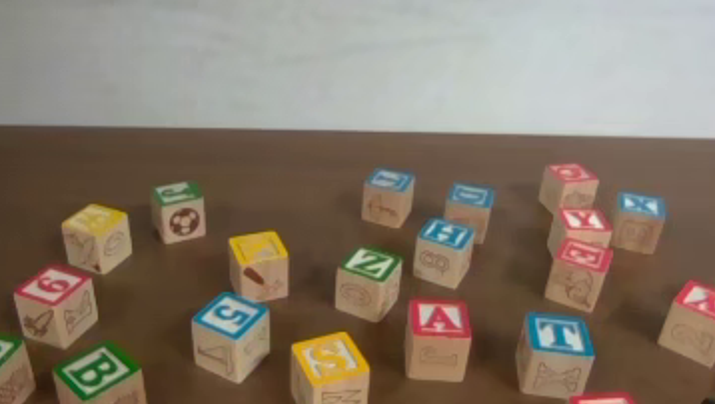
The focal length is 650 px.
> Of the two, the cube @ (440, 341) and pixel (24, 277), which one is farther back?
Pixel (24, 277)
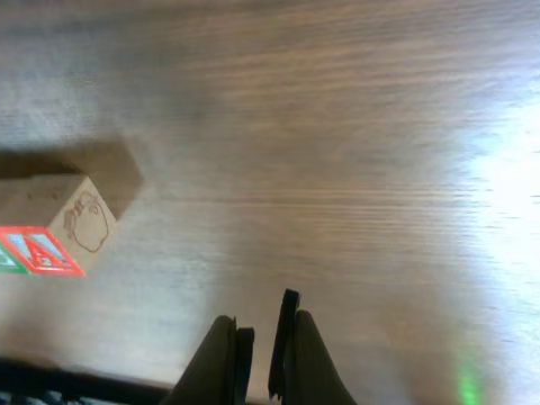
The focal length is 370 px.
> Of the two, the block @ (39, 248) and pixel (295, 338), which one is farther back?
The block @ (39, 248)
